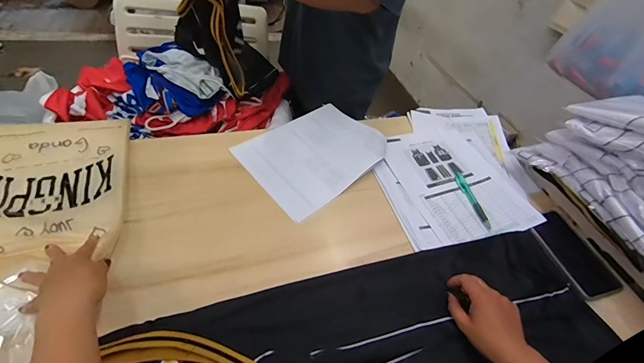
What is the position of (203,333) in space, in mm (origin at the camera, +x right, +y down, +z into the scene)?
(-157, 202, 447)

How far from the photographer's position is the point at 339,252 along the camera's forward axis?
55.8 cm

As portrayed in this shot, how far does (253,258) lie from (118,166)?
0.303 m

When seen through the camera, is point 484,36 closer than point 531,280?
No

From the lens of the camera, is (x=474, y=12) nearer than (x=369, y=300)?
No

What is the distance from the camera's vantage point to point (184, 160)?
64.6cm

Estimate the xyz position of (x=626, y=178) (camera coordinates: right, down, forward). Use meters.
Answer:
(0.494, -0.004, 0.545)

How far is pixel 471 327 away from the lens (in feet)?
1.527

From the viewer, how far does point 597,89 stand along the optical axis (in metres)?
0.747

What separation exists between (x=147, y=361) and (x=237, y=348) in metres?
0.109

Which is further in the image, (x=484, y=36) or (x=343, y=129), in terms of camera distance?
(x=484, y=36)

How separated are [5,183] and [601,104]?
1015 millimetres

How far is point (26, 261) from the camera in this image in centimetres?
47.2

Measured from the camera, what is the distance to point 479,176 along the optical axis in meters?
0.704

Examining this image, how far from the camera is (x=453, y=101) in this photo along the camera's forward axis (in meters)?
2.097

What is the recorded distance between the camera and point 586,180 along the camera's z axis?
587 mm

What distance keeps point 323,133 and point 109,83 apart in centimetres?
58.6

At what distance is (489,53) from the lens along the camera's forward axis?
5.049ft

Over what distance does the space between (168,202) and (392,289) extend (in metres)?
0.403

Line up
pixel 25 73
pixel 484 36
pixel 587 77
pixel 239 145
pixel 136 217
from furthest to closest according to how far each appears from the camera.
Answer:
pixel 25 73, pixel 484 36, pixel 587 77, pixel 239 145, pixel 136 217

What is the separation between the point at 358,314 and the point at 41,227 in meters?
0.492

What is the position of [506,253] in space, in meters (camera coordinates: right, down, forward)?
(0.317, 0.123, 0.576)

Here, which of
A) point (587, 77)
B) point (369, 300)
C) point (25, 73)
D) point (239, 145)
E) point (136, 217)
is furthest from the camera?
point (25, 73)
